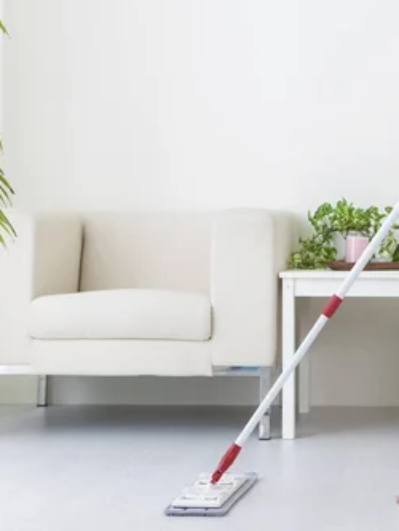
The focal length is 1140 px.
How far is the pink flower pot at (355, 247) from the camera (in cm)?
369.3
